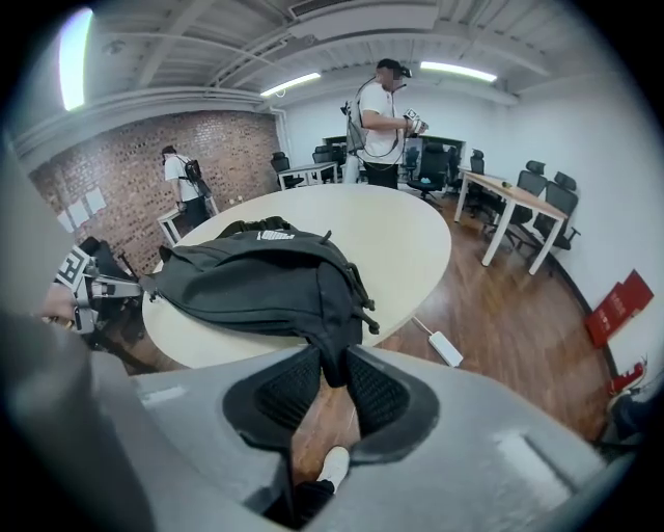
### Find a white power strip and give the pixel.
<443, 349>

